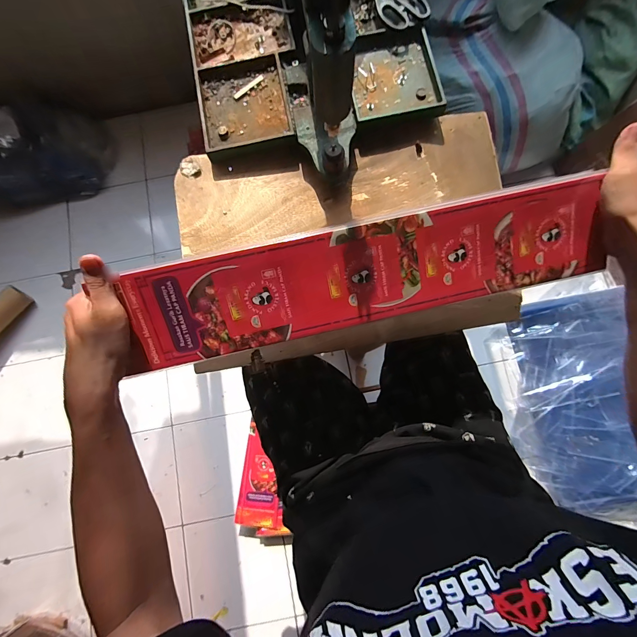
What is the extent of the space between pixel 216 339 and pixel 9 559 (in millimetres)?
1539

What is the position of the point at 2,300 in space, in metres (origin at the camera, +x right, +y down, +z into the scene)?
(-1.197, -0.070, 1.218)

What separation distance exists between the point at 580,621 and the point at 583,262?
342 mm

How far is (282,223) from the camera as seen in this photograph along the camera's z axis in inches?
18.77

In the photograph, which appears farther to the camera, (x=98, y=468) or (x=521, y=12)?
(x=521, y=12)

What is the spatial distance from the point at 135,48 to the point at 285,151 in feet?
3.687

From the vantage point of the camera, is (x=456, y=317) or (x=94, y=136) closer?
(x=456, y=317)

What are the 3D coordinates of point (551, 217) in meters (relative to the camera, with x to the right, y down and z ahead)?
(0.260, -0.112, 0.358)

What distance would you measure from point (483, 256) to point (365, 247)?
137 mm

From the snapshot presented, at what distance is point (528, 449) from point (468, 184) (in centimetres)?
98.2

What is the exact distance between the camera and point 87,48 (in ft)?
3.616

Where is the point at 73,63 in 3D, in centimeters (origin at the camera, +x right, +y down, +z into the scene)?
(-86.3, -89.7, 113.2)

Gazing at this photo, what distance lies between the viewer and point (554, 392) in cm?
106.0

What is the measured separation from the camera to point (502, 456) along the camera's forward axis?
17.96 inches

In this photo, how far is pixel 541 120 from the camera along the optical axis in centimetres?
107.2

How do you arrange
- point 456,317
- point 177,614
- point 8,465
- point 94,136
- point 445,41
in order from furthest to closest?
point 94,136 > point 8,465 > point 445,41 > point 456,317 > point 177,614

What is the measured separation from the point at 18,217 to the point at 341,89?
1.706 metres

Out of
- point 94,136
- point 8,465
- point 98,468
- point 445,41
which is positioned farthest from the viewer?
point 94,136

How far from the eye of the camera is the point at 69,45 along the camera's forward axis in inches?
42.58

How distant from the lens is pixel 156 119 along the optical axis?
1330 mm

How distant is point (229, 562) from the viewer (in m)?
1.071

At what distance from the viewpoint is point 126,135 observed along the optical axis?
132.0 centimetres

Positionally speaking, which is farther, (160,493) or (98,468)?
(160,493)
